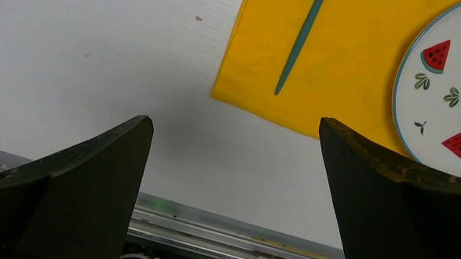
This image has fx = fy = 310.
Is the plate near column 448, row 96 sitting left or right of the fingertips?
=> Right
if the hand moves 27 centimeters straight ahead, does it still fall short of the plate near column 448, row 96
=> No
